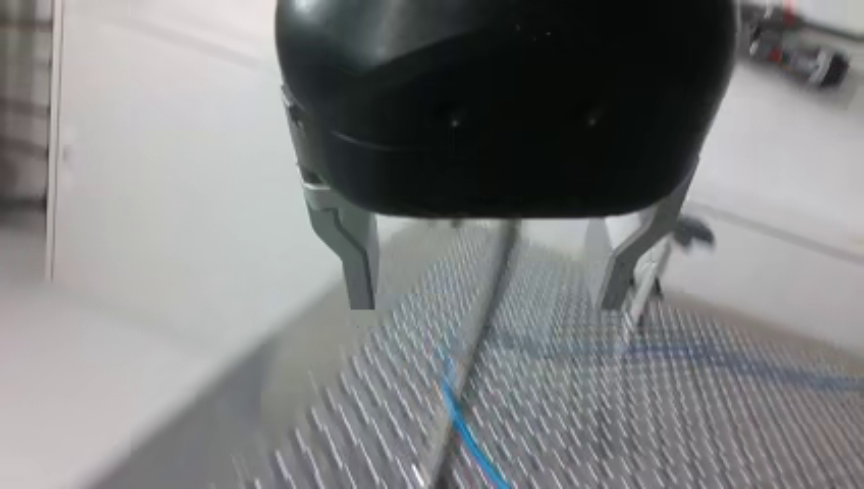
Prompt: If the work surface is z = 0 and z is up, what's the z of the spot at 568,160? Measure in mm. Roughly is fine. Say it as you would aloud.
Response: Two hundred millimetres.

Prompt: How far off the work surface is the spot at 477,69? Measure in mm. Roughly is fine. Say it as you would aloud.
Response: Two hundred eight millimetres.

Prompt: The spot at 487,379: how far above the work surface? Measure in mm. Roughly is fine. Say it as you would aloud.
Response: Zero millimetres.

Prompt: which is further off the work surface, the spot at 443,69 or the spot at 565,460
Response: The spot at 443,69.

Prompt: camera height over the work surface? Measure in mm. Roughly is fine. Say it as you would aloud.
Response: Two hundred thirteen millimetres.

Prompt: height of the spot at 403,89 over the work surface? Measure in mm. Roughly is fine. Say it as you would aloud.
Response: Two hundred three millimetres.

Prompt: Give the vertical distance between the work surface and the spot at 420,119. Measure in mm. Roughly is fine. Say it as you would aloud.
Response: Two hundred millimetres.

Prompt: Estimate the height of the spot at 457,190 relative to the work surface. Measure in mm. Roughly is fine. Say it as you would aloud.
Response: One hundred ninety-one millimetres.

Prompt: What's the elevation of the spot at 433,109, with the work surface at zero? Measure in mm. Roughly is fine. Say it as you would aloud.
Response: Two hundred two millimetres.

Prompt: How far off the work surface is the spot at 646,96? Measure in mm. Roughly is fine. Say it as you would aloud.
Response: Two hundred eleven millimetres.

